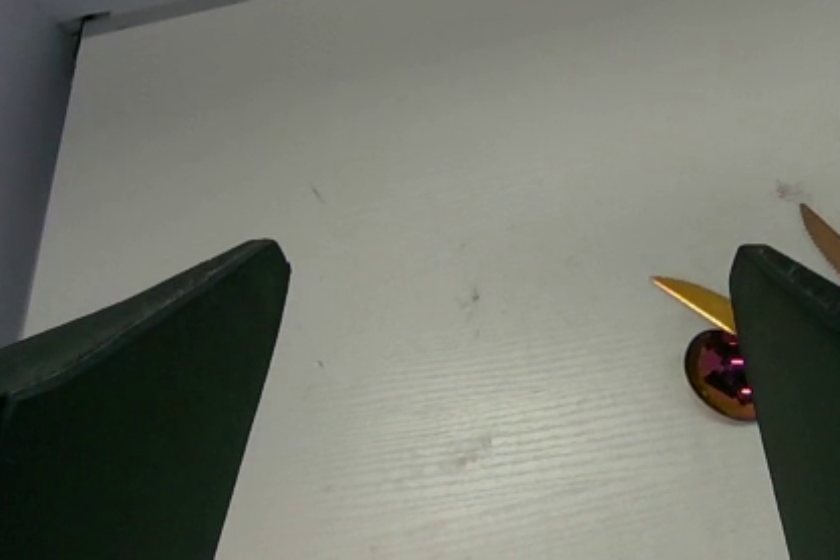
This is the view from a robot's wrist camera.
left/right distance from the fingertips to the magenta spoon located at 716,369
Right by 9.7 centimetres

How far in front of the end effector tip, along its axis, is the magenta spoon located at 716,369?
9.3 centimetres

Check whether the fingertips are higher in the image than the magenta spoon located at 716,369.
Yes

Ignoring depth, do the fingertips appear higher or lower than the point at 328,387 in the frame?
Higher

